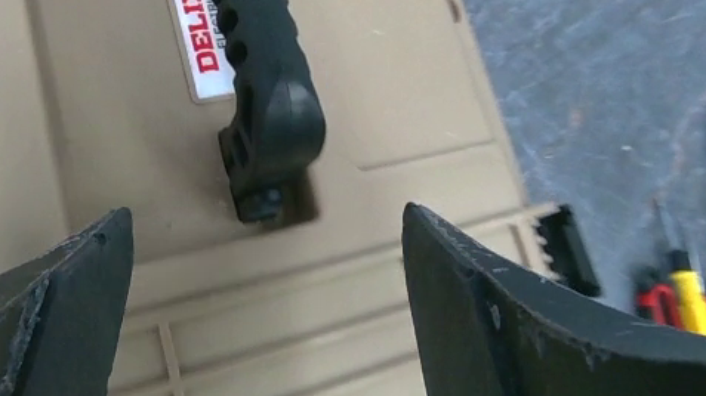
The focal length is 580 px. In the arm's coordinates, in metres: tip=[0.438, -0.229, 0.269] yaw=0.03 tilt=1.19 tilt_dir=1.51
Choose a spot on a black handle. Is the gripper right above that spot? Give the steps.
Black handle: pixel (274, 136)
Where the gripper would land: (241, 248)
Error right in the picture ≈ 0.002 m
Error up in the picture ≈ 0.024 m
Picture right, in the arm's axes = (cos(yaw), sin(yaw)) = (cos(0.03), sin(0.03)) = (1.000, 0.030)
Picture up, in the arm's axes = (-sin(yaw), cos(yaw)) = (-0.030, 1.000)
Move = error right × picture right + error up × picture up = 0.002 × (1.000, 0.030) + 0.024 × (-0.030, 1.000) = (0.001, 0.024) m
Target = tip + move = (0.438, -0.229) + (0.001, 0.024) = (0.439, -0.205) m
Length of the move = √(0.001² + 0.024²) = 0.024 m
Lined up (within 0.02 m)? 0.024 ≥ 0.02, so no
